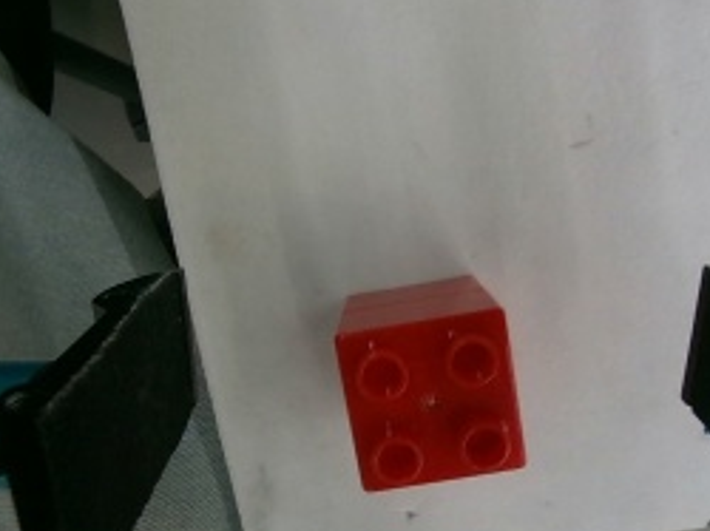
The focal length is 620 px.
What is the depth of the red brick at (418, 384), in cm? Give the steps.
Real size ≈ 3.0 cm
Opposite edges: (346, 396), (511, 369)
Size in pixels = √((511 − 346)² + (396 − 369)²) = 167 px
Depth = focal length × real size ÷ size in pixels = 620 × 3.0 ÷ 167 = 11.1 cm
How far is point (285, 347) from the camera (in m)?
0.152
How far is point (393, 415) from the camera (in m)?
0.112
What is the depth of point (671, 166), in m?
0.146
